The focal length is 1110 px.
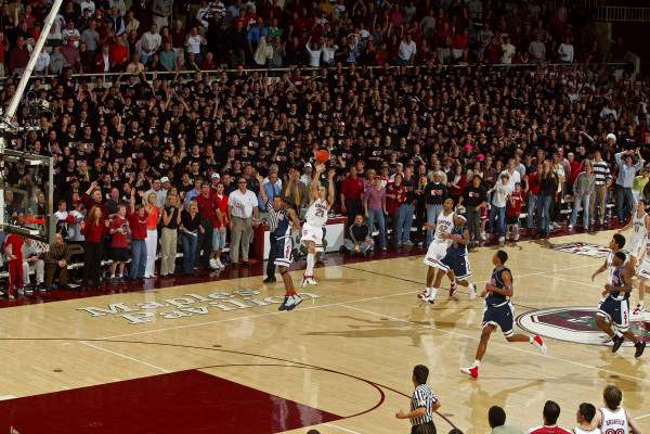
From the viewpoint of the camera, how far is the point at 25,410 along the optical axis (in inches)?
581

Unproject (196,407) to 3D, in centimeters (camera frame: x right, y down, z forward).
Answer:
(-174, 258, 1513)

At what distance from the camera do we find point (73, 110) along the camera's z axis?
24.2 metres

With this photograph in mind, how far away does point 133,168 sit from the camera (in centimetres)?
2364

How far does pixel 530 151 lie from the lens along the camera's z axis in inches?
1232

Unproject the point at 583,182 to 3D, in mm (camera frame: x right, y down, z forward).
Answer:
(6841, -904, 29484)

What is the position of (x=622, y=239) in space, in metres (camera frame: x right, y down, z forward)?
(4.89, 0.36, 18.30)

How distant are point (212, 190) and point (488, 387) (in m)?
9.38

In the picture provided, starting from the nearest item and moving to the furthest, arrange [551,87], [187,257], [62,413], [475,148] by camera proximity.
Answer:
[62,413] → [187,257] → [475,148] → [551,87]

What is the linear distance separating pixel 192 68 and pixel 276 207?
920 centimetres

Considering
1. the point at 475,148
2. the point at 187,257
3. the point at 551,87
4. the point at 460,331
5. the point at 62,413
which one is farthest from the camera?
the point at 551,87

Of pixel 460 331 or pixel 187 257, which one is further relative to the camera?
pixel 187 257

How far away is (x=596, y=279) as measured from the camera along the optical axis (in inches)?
941

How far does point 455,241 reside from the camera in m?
20.8

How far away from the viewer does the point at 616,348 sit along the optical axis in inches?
709

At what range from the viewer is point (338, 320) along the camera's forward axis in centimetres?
1991

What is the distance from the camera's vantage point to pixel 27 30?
25.6 meters

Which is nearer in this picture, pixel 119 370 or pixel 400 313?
pixel 119 370

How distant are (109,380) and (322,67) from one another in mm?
16572

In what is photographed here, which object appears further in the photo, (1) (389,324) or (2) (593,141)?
(2) (593,141)

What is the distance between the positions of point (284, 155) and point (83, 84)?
4.87 m

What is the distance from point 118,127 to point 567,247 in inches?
442

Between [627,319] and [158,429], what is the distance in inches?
314
